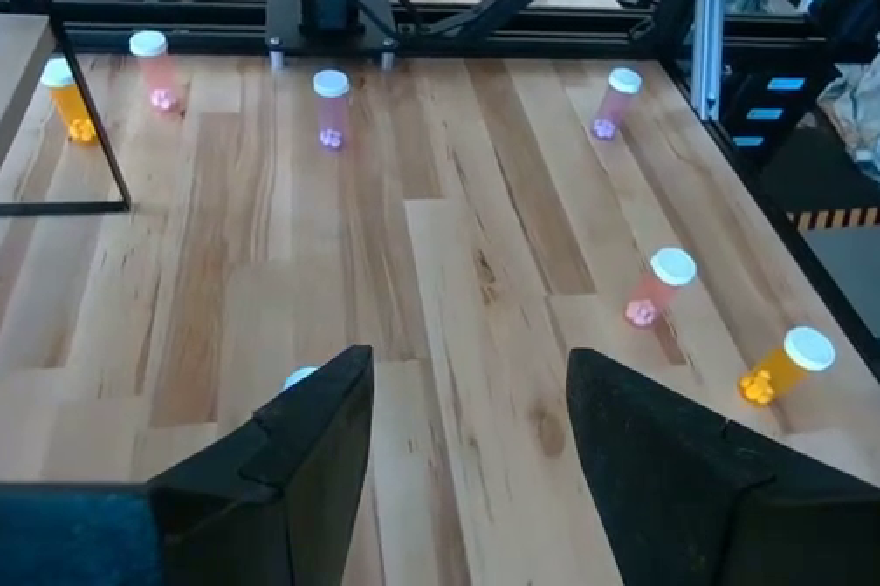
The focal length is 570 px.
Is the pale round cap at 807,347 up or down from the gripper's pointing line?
down
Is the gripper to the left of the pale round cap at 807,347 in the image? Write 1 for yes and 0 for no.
1
